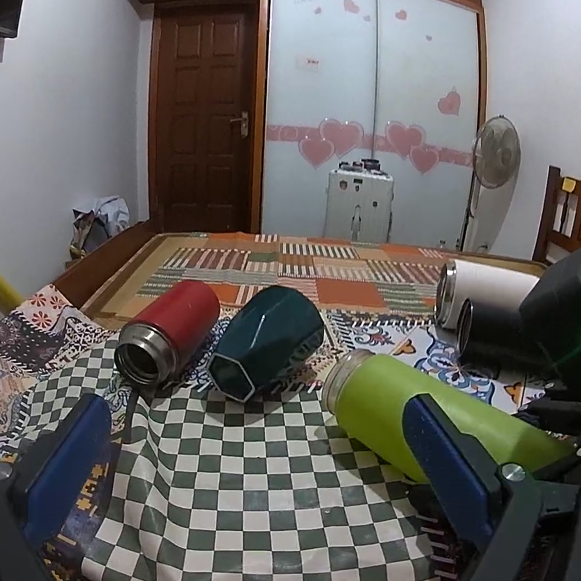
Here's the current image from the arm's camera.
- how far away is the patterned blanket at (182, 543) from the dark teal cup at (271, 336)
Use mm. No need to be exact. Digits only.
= 156
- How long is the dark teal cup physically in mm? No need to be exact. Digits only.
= 101
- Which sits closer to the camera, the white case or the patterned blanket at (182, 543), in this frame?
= patterned blanket
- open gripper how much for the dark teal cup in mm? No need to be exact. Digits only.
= 64
